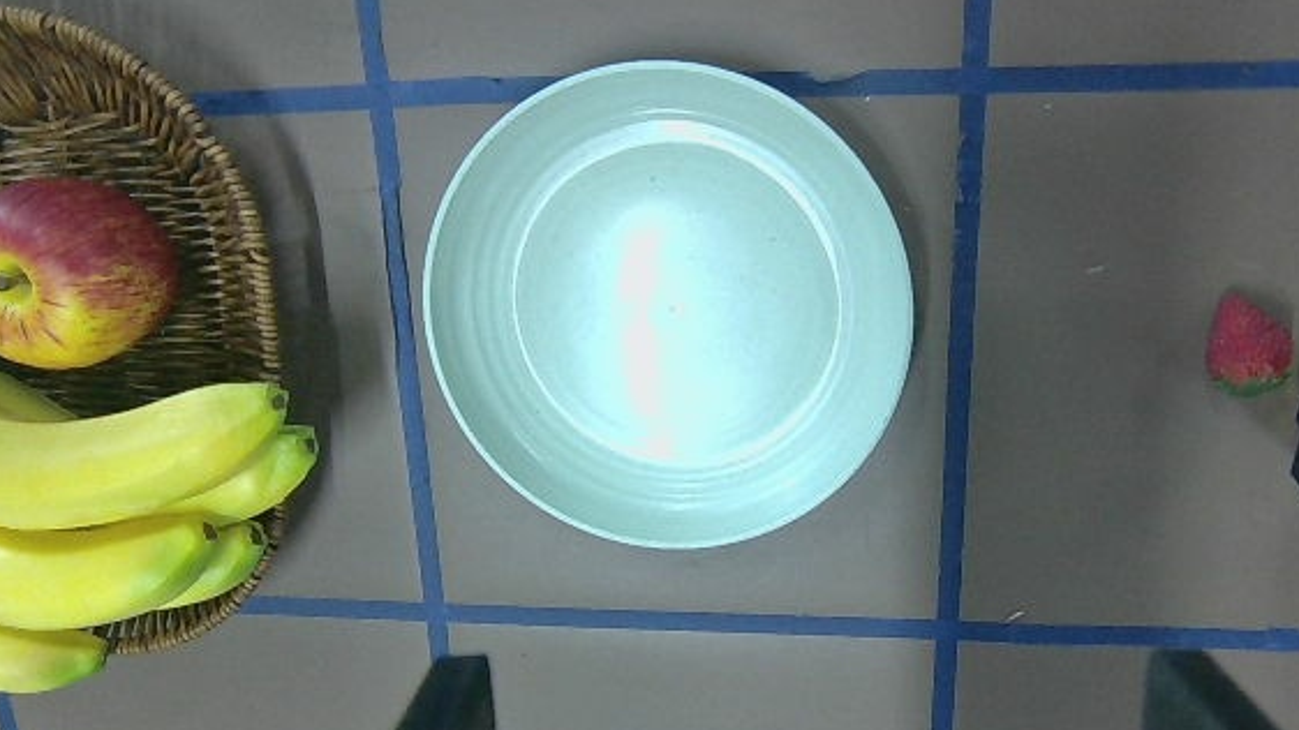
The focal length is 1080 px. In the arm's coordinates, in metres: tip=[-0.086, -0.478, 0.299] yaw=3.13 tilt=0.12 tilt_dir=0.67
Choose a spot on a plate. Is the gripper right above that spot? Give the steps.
Plate: at (666, 276)
Going straight down, the gripper lands at: (850, 306)
Offset right in the image: about -0.075 m
Offset up in the image: about 0.011 m
Image right, in the arm's axes = (cos(yaw), sin(yaw)) = (cos(3.13), sin(3.13)) = (-1.000, 0.012)
Image up, in the arm's axes = (-sin(yaw), cos(yaw)) = (-0.012, -1.000)
Move = offset right * image right + offset up * image up = -0.075 * (-1.000, 0.012) + 0.011 * (-0.012, -1.000) = (0.075, -0.012) m
Target = tip + move = (-0.086, -0.478) + (0.075, -0.012) = (-0.011, -0.490) m
Distance to move = sqrt(0.075^2 + (-0.012)^2) = 0.076 m
Lined up (within 0.02 m)? 0.076 >= 0.02, so no
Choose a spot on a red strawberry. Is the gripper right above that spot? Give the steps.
Red strawberry: at (1246, 356)
Going straight down, the gripper lands at: (850, 306)
Offset right in the image: about 0.150 m
Offset up in the image: about -0.017 m
Image right, in the arm's axes = (cos(yaw), sin(yaw)) = (cos(3.13), sin(3.13)) = (-1.000, 0.012)
Image up, in the arm's axes = (-sin(yaw), cos(yaw)) = (-0.012, -1.000)
Move = offset right * image right + offset up * image up = 0.150 * (-1.000, 0.012) + (-0.017) * (-0.012, -1.000) = (-0.150, 0.019) m
Target = tip + move = (-0.086, -0.478) + (-0.150, 0.019) = (-0.236, -0.459) m
Distance to move = sqrt((-0.150)^2 + 0.019^2) = 0.151 m
Lined up (within 0.02 m)? 0.151 >= 0.02, so no
